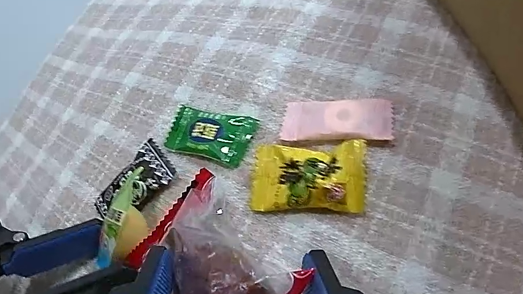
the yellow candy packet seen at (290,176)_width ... 0.023 m
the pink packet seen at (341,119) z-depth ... 0.144 m
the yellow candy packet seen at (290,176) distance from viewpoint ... 0.139 m
